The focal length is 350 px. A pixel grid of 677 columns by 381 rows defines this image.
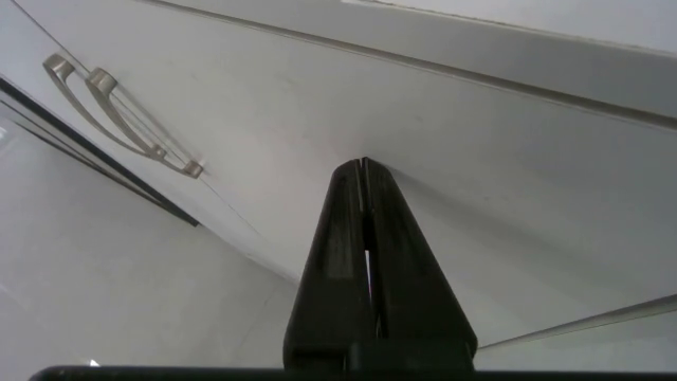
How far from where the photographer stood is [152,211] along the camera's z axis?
41.70 inches

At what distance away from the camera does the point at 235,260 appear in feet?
3.01

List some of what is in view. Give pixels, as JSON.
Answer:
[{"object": "handles", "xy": [113, 113]}]
